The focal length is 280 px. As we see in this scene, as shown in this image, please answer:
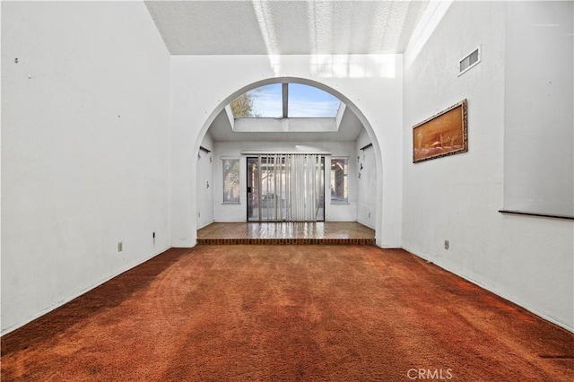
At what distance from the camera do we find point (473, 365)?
5.03 ft

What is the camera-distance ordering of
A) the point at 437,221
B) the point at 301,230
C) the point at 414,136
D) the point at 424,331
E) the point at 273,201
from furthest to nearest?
the point at 273,201
the point at 301,230
the point at 414,136
the point at 437,221
the point at 424,331

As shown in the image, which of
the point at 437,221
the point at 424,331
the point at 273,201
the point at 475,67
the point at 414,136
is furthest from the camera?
the point at 273,201

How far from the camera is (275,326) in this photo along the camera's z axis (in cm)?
197

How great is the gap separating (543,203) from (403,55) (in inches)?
126

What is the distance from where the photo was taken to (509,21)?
2463 mm

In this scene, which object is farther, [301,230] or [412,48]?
[301,230]

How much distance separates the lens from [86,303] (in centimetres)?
238

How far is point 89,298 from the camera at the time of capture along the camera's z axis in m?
2.50

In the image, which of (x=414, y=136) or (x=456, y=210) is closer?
(x=456, y=210)

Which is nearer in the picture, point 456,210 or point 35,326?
point 35,326

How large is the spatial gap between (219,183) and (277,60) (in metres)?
4.31

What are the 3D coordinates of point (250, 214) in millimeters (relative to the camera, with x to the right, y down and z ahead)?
(-1062, 695, 8195)

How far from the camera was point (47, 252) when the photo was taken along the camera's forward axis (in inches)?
86.0

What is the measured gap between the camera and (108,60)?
301 cm

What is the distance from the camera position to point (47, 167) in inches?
85.9

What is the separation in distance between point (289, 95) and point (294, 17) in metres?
2.67

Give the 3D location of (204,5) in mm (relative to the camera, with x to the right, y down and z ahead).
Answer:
(-1130, -2522, 3816)

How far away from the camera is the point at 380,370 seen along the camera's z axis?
149 cm

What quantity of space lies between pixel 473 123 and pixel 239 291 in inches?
115

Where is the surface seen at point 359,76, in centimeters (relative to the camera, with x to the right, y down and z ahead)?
(120, -190, 464)

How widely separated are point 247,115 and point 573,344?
692 cm

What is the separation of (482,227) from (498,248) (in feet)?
0.85
